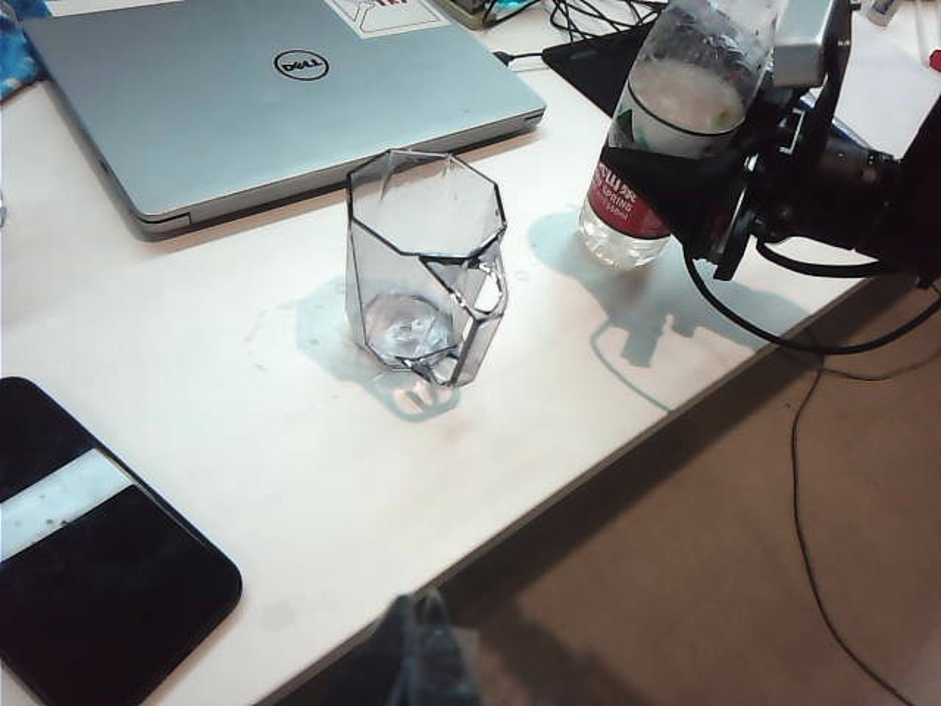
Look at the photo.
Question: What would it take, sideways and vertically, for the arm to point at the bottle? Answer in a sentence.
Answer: Jog 11.3cm right and 2.9cm up.

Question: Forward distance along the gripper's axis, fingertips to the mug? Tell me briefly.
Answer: Looks like 22.0cm.

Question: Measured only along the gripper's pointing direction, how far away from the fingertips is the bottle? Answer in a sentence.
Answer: The bottle is 32.3cm ahead.

